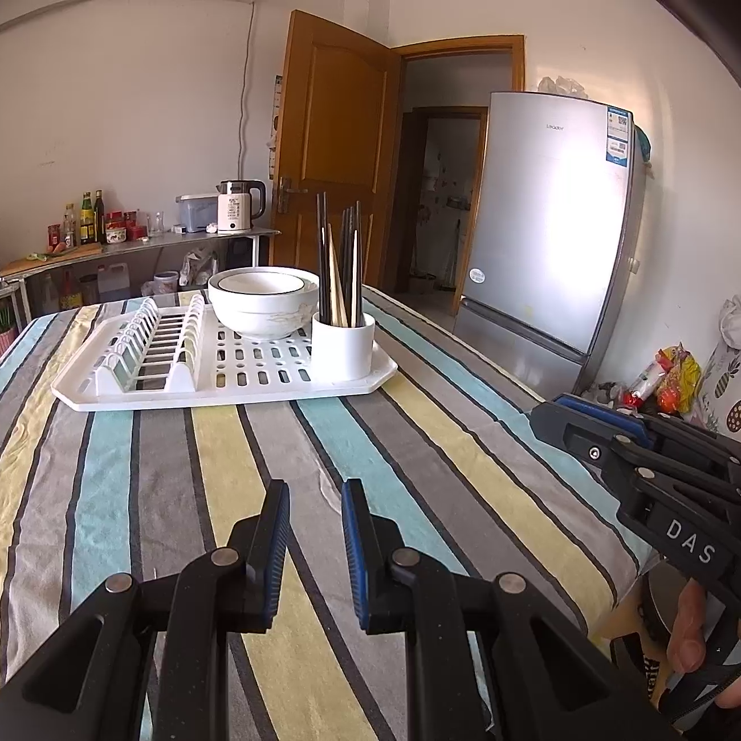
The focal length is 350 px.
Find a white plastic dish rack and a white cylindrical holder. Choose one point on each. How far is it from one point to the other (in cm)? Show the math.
White plastic dish rack: at (146, 358), depth ≈ 40.1 cm
White cylindrical holder: at (343, 351), depth ≈ 35.8 cm
Offset in the image plane ≈ 24.1 cm
Depth offset = 40.1 - 35.8 = 4.3 cm
Distance = √(offset in the image plane² + depth offset²) = √(24.1² + 4.3²) = 24.5 cm
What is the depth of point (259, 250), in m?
1.579
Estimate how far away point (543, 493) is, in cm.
26.4
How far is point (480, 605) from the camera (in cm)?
6.2
